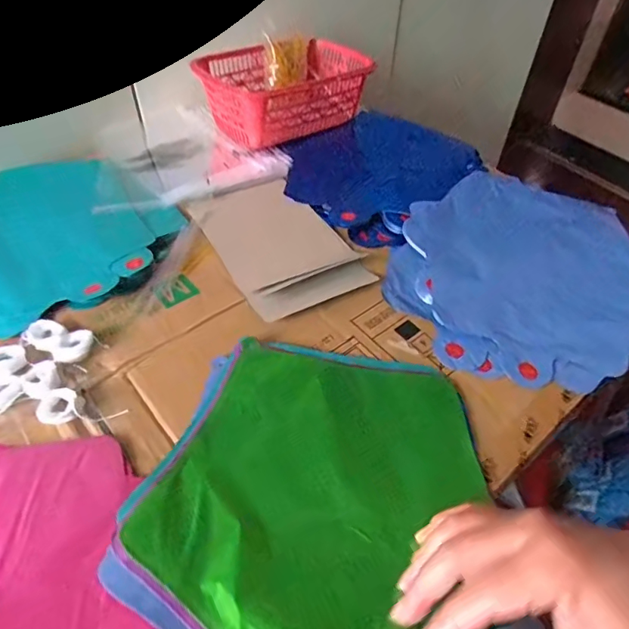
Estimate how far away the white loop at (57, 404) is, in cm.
34.8
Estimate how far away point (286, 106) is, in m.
0.609
